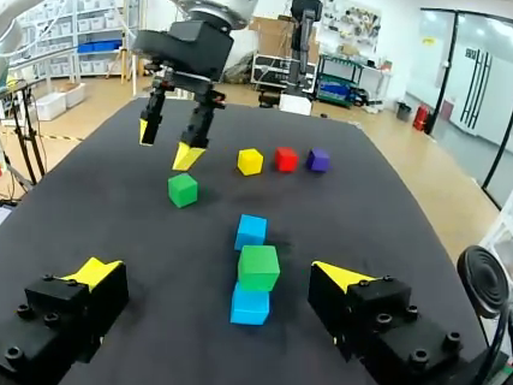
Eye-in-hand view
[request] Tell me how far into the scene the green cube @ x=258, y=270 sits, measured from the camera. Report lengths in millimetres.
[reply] I'd say 194 mm.
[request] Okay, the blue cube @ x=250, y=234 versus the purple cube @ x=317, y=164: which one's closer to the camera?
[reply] The blue cube is in front.
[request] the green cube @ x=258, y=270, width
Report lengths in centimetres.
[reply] 3.4 cm, roughly.
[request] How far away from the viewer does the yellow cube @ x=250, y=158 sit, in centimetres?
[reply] Depth: 40.9 cm.
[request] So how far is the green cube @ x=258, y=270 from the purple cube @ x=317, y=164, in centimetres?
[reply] Just about 30.1 cm.
